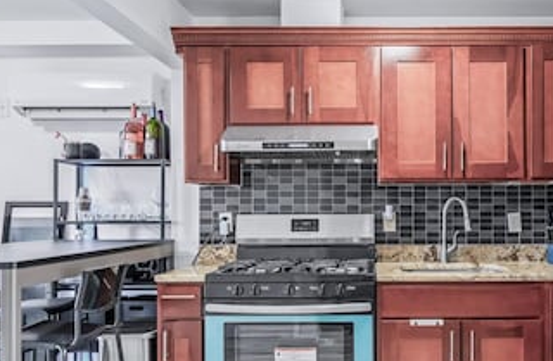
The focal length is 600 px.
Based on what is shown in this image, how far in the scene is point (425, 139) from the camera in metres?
3.27

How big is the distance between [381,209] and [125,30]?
5.57 ft

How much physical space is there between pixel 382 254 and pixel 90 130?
2.06 m

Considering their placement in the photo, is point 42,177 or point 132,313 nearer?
point 132,313

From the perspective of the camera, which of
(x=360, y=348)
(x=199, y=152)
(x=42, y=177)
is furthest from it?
(x=42, y=177)

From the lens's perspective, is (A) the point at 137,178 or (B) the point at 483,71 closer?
(B) the point at 483,71

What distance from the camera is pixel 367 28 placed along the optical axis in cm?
330

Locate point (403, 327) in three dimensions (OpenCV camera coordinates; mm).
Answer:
(635, 734, 2928)

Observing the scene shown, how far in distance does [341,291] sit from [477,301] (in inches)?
26.9

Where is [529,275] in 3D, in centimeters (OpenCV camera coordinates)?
(127, 48, 287)

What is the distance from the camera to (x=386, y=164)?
330cm

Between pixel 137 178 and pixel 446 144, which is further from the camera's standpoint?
pixel 137 178

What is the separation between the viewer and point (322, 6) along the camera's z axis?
3.44m

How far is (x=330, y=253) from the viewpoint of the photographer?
3575 mm

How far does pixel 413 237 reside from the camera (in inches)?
141

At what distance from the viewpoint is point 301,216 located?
3.65 meters

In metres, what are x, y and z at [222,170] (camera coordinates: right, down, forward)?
(-0.29, -0.05, 3.45)

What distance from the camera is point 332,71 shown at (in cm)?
337

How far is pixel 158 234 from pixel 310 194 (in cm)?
102

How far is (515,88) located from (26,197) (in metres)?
3.24

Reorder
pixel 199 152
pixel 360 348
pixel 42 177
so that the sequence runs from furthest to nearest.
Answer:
pixel 42 177 > pixel 199 152 > pixel 360 348

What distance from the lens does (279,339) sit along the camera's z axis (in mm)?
2981

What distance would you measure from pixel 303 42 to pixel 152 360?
6.12 feet
